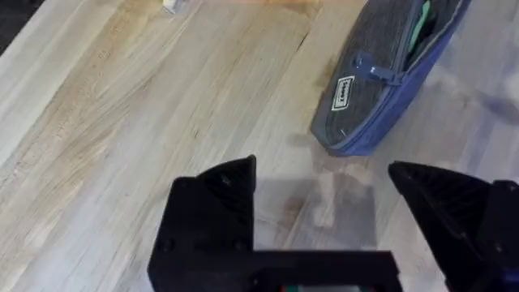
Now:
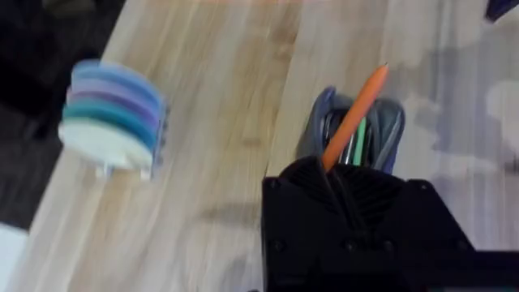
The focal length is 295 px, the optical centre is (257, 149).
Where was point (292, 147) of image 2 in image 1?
[340, 19]
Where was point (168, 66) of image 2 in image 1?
out of view
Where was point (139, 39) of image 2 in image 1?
out of view
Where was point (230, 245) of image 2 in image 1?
[245, 100]
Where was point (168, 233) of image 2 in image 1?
[179, 70]
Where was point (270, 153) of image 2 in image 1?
[314, 19]
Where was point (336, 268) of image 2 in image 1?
on the gripper
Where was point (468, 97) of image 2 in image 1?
out of view
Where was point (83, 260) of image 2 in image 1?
[79, 73]
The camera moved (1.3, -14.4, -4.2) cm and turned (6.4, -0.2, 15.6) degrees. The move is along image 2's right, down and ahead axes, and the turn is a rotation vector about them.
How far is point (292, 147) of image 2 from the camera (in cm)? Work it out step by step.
Same point in image 1: (340, 19)
Lens distortion: small
Corrected for the turn = (340, 19) rotated by (-6.4, 0.2, -15.6) degrees = (305, 40)
Parallax in y = 40 - 147 = -107 px
Pixels from centre = 40 - 149 = -109 px
Depth = (focal length × move down - pixels from centre × move ahead) / parallax = (295 × (-14.4) - (-109) × (-4.2)) / (-107) = (-4248 - 457.8) / (-107) = -4705.8 / (-107) = 44.0 cm
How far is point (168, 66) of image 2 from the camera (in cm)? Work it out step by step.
Same point in image 1: out of view, so can't triangulate
Estimated depth ≈ 49.0 cm
